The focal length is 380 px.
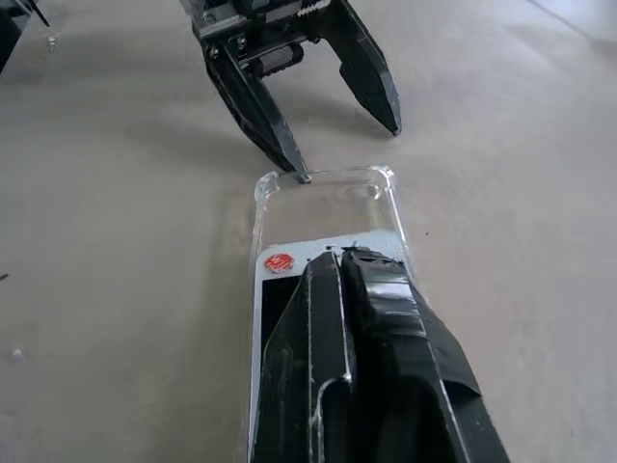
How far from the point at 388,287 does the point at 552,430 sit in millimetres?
84

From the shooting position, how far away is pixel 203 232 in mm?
171

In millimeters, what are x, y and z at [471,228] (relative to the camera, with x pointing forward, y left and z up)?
(157, -69, 1)

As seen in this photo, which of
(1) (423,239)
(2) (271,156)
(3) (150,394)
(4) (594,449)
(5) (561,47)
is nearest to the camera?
(4) (594,449)

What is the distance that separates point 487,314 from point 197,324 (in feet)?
0.345

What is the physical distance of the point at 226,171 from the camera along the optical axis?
0.633ft

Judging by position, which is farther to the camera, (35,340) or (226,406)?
(35,340)

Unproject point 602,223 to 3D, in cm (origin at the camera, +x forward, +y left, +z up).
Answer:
(15.2, -12.0, 0.3)

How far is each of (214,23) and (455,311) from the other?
0.538 feet

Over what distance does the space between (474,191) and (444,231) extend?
2.8 cm

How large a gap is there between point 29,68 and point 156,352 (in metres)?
0.270

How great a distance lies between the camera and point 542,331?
128 millimetres

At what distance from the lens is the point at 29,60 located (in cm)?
29.4

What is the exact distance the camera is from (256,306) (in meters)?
0.123

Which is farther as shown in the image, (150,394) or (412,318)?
(150,394)

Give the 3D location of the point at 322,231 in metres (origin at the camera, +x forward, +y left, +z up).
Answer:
(0.165, -0.008, -0.001)

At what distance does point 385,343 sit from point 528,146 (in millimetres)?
167

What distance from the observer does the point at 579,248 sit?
0.146 meters

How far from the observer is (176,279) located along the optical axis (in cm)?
15.7

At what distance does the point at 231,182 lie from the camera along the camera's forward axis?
0.616 ft

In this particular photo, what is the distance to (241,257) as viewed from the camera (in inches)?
6.34

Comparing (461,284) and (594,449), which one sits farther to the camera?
(461,284)

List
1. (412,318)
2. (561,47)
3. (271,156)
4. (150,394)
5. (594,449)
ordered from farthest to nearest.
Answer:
(561,47) > (271,156) > (150,394) > (594,449) > (412,318)
